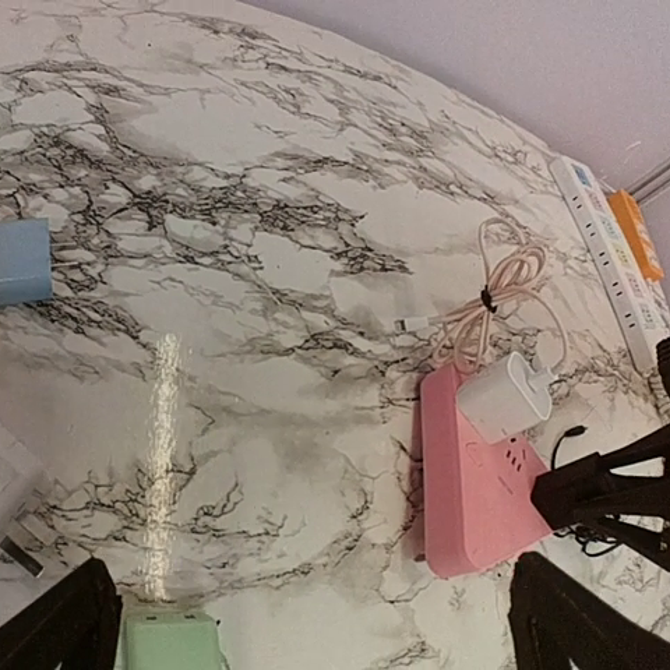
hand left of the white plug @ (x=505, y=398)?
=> yes
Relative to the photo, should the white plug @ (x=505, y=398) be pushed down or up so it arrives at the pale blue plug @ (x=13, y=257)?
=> up
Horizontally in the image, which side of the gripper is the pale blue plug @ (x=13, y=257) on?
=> left
